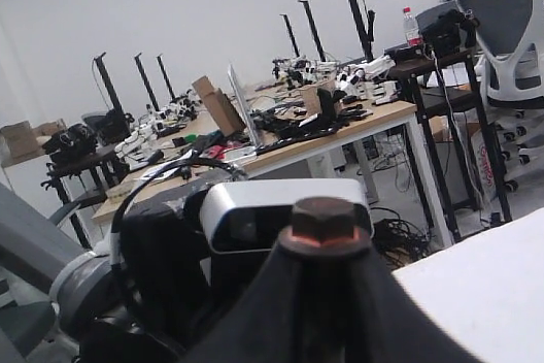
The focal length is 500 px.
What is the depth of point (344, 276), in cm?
10.4
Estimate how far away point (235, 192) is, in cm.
21.4
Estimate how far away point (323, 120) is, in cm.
192.3
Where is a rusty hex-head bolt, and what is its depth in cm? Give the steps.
Location: (321, 219)
Endpoints: (292, 220), (354, 220)
Size in the image = 354 - 292 = 62 px
Real size ≈ 1.4 cm
Depth = focal length × real size / size in the image = 500 × 1.4 / 62 = 11.3 cm
